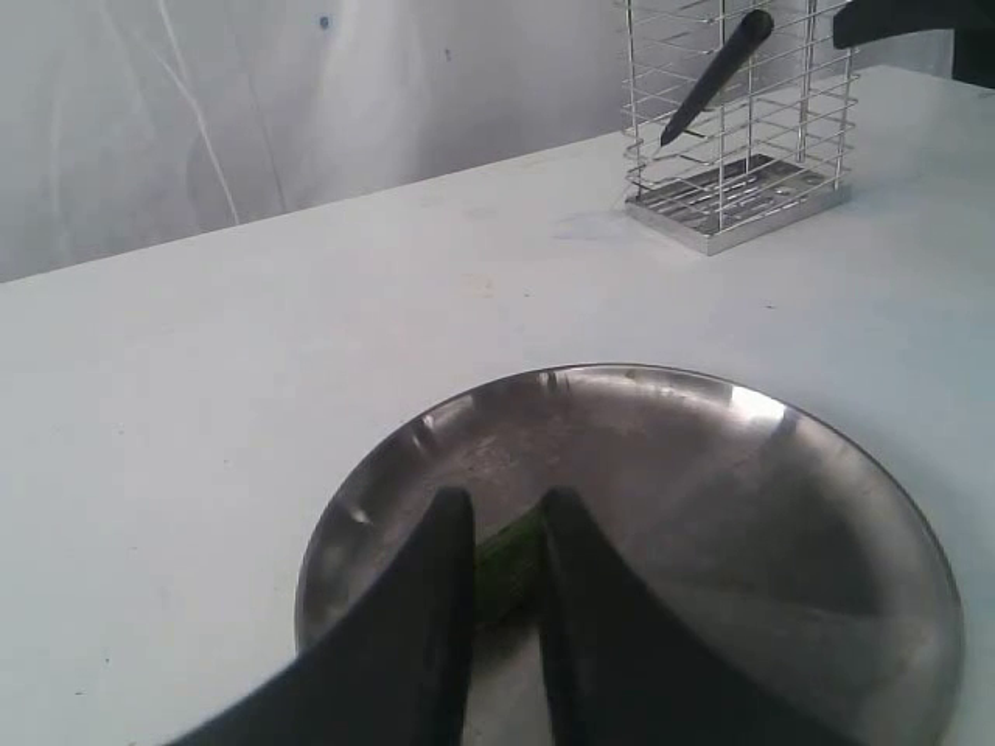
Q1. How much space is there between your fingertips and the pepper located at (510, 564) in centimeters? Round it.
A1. It measures 20 centimetres.

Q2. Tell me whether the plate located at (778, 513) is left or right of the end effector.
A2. Easy: right.

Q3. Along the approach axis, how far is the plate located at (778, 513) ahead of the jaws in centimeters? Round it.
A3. Roughly 18 centimetres ahead of the tips.

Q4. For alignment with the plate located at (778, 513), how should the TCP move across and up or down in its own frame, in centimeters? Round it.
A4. It's 12 centimetres to the right and 12 centimetres down in the gripper's frame.

